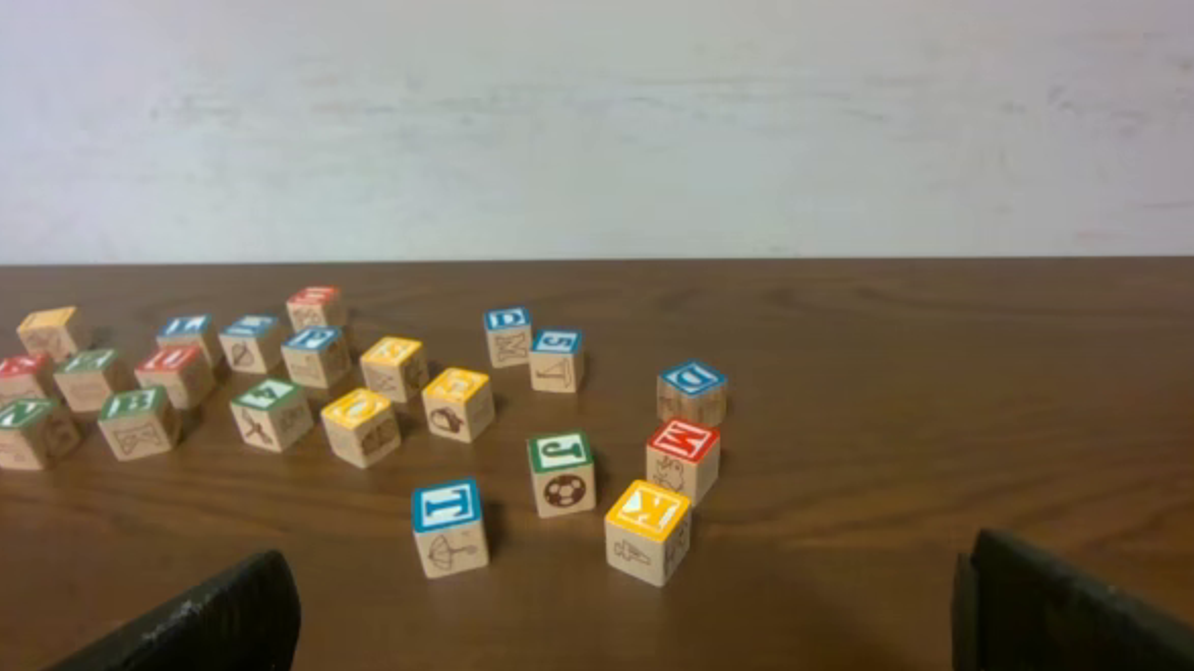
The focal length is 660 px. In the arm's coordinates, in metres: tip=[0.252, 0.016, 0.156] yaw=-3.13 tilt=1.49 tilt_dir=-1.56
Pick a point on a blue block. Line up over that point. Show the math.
Blue block: pixel (450, 523)
Spot straight below the gripper: below the image
Error right in the image: about -0.080 m
Error up in the image: about 0.156 m
Image right, in the arm's axes = (cos(yaw), sin(yaw)) = (cos(-3.13), sin(-3.13)) = (-1.000, -0.012)
Image up, in the arm's axes = (-sin(yaw), cos(yaw)) = (0.012, -1.000)
Move = error right * image right + error up * image up = -0.080 * (-1.000, -0.012) + 0.156 * (0.012, -1.000) = (0.082, -0.155) m
New position = tip + move = (0.252, 0.016) + (0.082, -0.155) = (0.334, -0.139) m
Length of the move = sqrt(0.082^2 + (-0.155)^2) = 0.175 m
Lined up before moving (within 0.02 m)? 0.175 >= 0.02, so no
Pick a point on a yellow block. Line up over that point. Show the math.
Yellow block: pixel (647, 531)
Spot straight below the gripper: below the image
Error right in the image: about 0.008 m
Error up in the image: about 0.150 m
Image right, in the arm's axes = (cos(yaw), sin(yaw)) = (cos(-3.13), sin(-3.13)) = (-1.000, -0.012)
Image up, in the arm's axes = (-sin(yaw), cos(yaw)) = (0.012, -1.000)
Move = error right * image right + error up * image up = 0.008 * (-1.000, -0.012) + 0.150 * (0.012, -1.000) = (-0.006, -0.150) m
New position = tip + move = (0.252, 0.016) + (-0.006, -0.150) = (0.246, -0.134) m
Length of the move = sqrt((-0.006)^2 + (-0.150)^2) = 0.150 m
Lined up before moving (within 0.02 m)? 0.150 >= 0.02, so no
